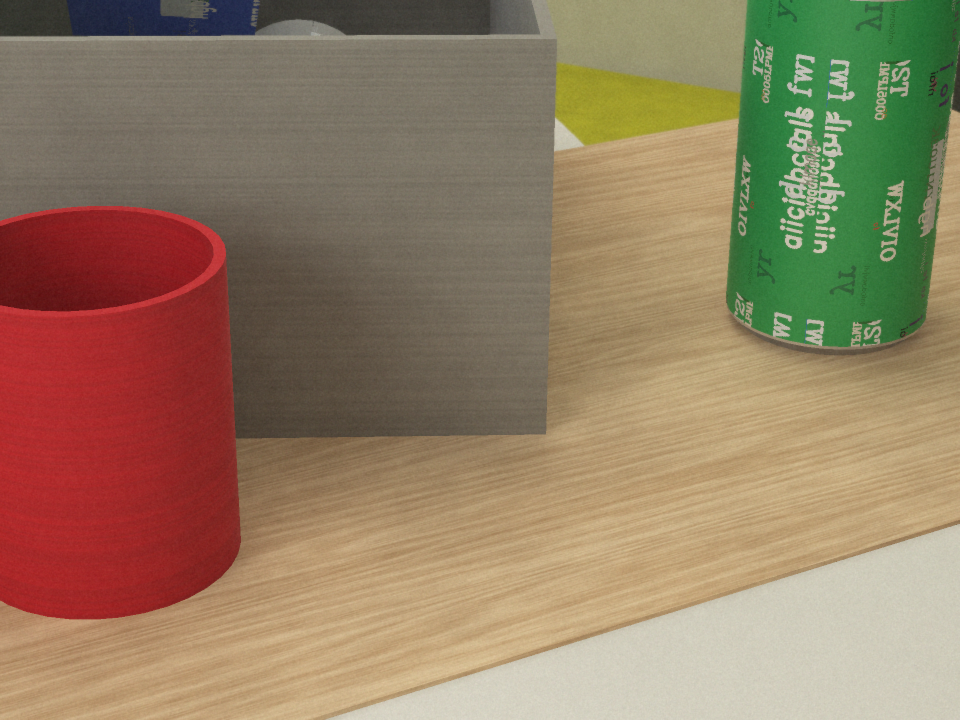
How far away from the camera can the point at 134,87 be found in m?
0.515

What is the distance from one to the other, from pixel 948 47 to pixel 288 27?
260 millimetres

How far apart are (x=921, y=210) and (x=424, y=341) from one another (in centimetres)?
16.7

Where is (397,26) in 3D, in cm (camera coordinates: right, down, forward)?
(-3.3, -13.4, 77.3)

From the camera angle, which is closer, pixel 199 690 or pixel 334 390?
pixel 199 690

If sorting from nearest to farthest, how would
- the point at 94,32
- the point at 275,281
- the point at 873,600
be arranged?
the point at 873,600
the point at 275,281
the point at 94,32

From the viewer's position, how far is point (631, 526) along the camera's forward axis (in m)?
0.520

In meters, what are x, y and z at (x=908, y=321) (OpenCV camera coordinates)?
(0.138, -0.012, 0.617)

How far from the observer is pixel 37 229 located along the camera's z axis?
498 millimetres

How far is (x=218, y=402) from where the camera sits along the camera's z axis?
0.477 m

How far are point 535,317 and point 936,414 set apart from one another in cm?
12.9

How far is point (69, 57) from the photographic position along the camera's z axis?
0.510 meters

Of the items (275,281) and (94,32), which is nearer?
(275,281)

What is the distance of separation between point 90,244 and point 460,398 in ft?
0.391

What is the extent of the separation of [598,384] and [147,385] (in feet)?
0.601

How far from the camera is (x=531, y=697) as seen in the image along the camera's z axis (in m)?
0.452

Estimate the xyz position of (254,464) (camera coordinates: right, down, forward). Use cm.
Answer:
(-6.4, 3.0, 54.9)

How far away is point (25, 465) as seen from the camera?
1.507 ft

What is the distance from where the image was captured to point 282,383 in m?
0.555

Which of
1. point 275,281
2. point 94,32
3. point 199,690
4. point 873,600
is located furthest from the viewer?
point 94,32

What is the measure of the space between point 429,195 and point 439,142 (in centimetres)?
1.6

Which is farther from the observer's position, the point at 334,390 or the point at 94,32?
the point at 94,32

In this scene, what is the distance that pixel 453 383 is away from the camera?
1.830 feet
